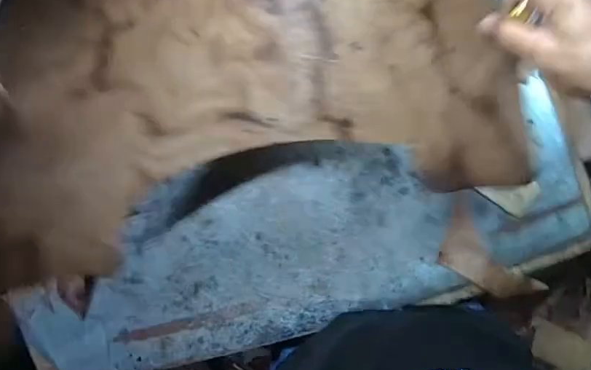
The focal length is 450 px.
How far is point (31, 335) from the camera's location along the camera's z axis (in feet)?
1.910

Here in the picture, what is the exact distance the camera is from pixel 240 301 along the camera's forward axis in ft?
1.818

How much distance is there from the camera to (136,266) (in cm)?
56.5

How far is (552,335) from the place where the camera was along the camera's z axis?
133.3cm

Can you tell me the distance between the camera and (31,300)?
0.581 meters

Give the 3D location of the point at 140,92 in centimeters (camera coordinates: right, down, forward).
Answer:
(-14.2, -8.3, 38.4)

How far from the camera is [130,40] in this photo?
349 millimetres

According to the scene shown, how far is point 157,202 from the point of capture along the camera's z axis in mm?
564

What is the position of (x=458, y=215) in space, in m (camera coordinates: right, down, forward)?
(0.198, 0.038, 0.520)

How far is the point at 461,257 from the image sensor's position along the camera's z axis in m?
0.516

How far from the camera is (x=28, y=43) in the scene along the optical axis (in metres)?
0.248

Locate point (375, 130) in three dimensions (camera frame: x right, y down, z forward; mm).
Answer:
(79, -55, 443)
